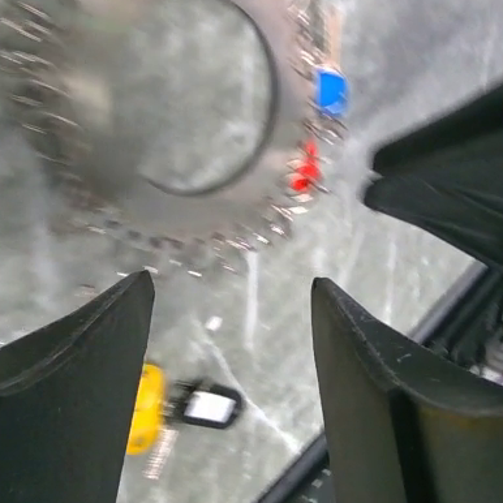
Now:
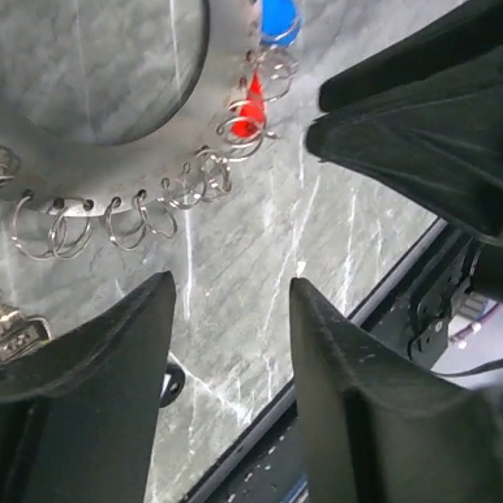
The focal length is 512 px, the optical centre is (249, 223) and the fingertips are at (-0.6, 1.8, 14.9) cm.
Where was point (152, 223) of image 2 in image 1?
[223, 262]
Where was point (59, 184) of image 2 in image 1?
[154, 226]
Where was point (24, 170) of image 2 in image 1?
[129, 213]
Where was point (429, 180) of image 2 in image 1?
[467, 228]
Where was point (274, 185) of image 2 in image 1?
[324, 233]
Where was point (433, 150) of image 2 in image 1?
[470, 203]
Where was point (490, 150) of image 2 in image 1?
out of view
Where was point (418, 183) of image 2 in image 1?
[457, 230]
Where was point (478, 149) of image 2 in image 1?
out of view
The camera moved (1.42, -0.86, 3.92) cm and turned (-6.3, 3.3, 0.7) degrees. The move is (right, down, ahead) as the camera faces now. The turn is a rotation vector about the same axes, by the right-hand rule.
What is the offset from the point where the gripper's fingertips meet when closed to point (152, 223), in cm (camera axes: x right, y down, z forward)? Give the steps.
In image 1: (223, 262)
Lens distortion: small
Corrected for the turn = (223, 262) rotated by (6.3, -3.3, -0.7) degrees = (194, 206)
Parallax in x = 194 - 152 = 42 px
Pixels from centre = 194 - 249 = -55 px
Depth = (focal length * move right - pixels from centre * move ahead) / parallax = (512 * 1.42 - (-55) * 3.92) / 42 = (727.04 - (-215.6)) / 42 = 942.64 / 42 = 22.4 cm
Right of the camera = (x - centre x) * depth / focal length = (152 - 249) * 22.4 / 512 = -4.2 cm
Down from the camera = (y - centre y) * depth / focal length = (223 - 223) * 22.4 / 512 = 0.0 cm
From the fingertips = (right, down, depth) - fingertips = (-4.2, 0.0, 22.4) - (-0.6, 1.8, 14.9) = (-3.6, -1.8, 7.5) cm
Between the fingers? no
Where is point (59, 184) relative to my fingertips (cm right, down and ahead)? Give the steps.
In image 1: (154, 226)
Lens distortion: small
Corrected for the turn = (154, 226) rotated by (6.3, -3.3, -0.7) degrees = (122, 171)
Parallax in x = 122 - 59 = 63 px
Pixels from centre = 122 - 249 = -127 px
Depth = (focal length * move right - pixels from centre * move ahead) / parallax = (512 * 1.42 - (-127) * 3.92) / 63 = (727.04 - (-497.84)) / 63 = 1224.88 / 63 = 19.4 cm
Right of the camera = (x - centre x) * depth / focal length = (59 - 249) * 19.4 / 512 = -7.2 cm
Down from the camera = (y - centre y) * depth / focal length = (184 - 223) * 19.4 / 512 = -1.5 cm
From the fingertips = (right, down, depth) - fingertips = (-7.2, -1.5, 19.4) - (-0.6, 1.8, 14.9) = (-6.6, -3.3, 4.5) cm
Between the fingers? no
